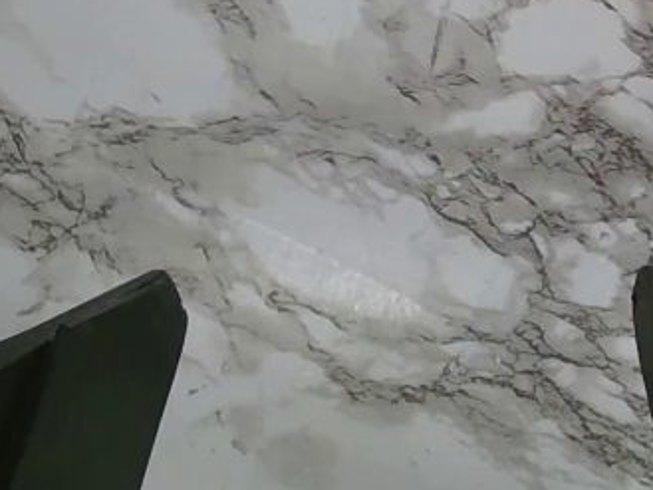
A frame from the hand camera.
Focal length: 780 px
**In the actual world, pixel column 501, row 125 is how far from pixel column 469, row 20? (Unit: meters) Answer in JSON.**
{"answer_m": 0.046}

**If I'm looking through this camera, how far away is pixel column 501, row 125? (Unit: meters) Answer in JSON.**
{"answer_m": 0.299}

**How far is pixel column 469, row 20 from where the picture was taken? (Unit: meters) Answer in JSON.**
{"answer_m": 0.305}

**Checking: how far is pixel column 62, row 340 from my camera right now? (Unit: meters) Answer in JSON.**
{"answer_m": 0.112}

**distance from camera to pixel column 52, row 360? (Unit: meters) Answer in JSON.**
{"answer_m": 0.107}

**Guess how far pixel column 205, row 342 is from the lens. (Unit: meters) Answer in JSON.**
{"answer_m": 0.296}

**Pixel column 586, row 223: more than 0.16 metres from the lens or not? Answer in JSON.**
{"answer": true}

